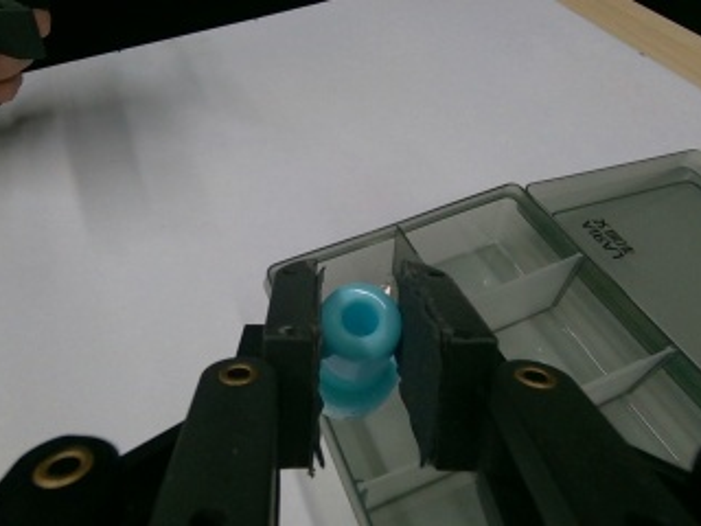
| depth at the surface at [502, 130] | 33 centimetres |
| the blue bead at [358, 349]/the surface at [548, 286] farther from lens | the surface at [548, 286] |
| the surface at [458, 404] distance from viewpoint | 7 centimetres |
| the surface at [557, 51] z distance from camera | 39 centimetres |
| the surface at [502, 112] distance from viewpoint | 34 centimetres |
